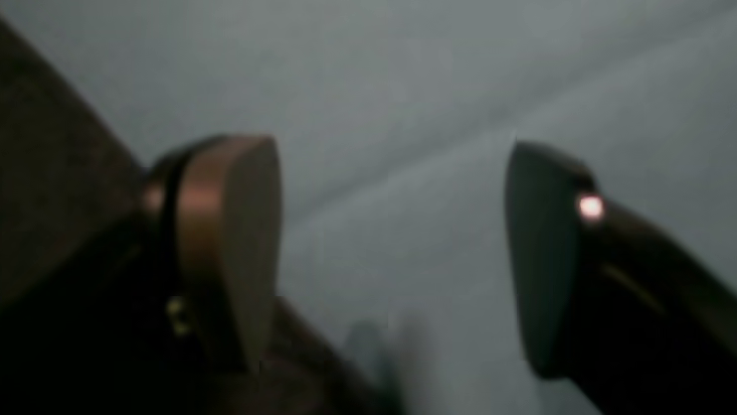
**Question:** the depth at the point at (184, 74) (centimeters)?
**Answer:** 19.8 cm

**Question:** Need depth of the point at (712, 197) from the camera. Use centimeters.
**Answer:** 16.4 cm

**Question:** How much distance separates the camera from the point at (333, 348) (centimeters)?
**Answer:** 17.4 cm

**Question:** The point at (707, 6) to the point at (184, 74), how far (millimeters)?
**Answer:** 178 mm

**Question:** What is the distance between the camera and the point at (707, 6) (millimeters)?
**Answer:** 175 mm

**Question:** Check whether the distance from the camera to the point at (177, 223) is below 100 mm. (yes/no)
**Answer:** yes

